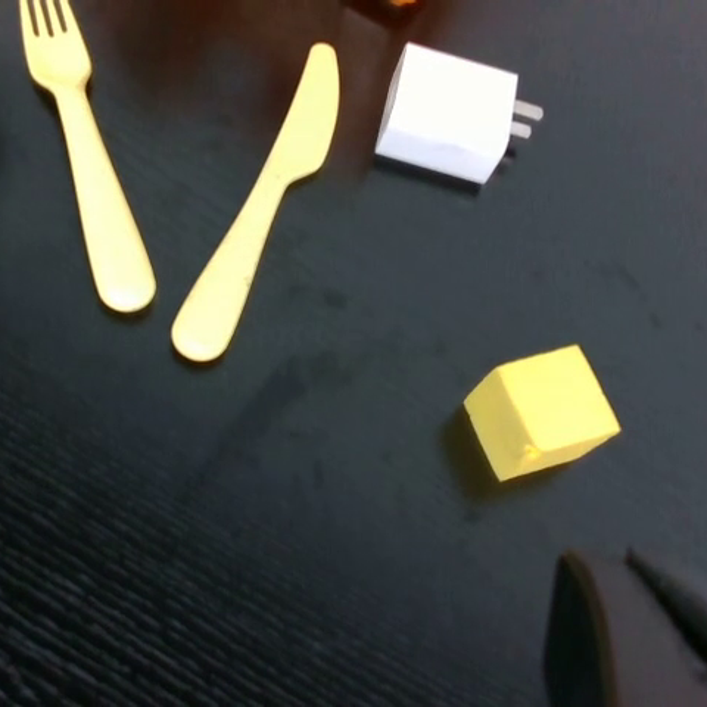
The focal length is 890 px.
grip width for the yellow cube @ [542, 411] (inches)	2.0
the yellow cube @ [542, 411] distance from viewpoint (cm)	32.4
